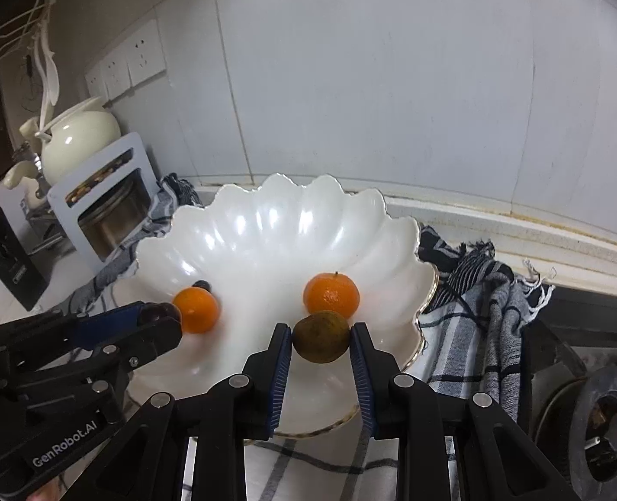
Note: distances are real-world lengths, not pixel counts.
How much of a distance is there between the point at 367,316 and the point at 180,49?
1.301ft

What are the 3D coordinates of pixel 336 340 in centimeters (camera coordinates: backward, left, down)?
(-11.4, -1.2, 4.0)

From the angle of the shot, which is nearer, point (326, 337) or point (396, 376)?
point (396, 376)

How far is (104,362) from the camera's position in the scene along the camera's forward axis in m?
0.079

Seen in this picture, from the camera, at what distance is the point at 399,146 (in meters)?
0.262

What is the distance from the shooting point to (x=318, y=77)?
0.240 meters

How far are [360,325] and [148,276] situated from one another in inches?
9.10

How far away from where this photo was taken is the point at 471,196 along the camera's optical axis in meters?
0.264

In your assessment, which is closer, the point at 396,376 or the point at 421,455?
the point at 421,455

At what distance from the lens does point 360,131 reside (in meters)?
0.268

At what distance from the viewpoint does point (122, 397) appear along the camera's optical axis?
76 mm

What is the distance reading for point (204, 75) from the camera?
0.272 metres

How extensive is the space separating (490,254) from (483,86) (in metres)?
0.178

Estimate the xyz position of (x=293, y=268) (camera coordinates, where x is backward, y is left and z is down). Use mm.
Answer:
(-286, 16, 19)

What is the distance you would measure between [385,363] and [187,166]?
420 millimetres

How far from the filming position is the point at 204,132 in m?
0.336

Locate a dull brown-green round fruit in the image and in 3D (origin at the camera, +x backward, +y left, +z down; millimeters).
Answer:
[322,336], at (-114, -6, 38)

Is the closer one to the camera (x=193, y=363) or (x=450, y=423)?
(x=450, y=423)
